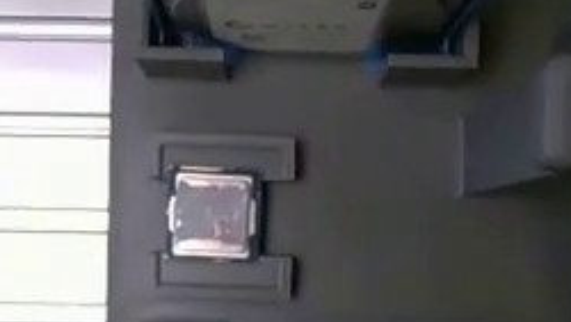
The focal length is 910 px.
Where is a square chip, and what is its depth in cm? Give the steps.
Position in the image: (211, 204)
Edge pixels: (167, 214), (256, 214)
Span in the image = 256 - 167 = 89 px
Real span ≈ 3.5 cm
Depth = focal length · real span / span in the image = 910 · 3.5 / 89 = 35.8 cm
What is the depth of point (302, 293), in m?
0.37
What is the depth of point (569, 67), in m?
0.23
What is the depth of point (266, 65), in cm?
36.3
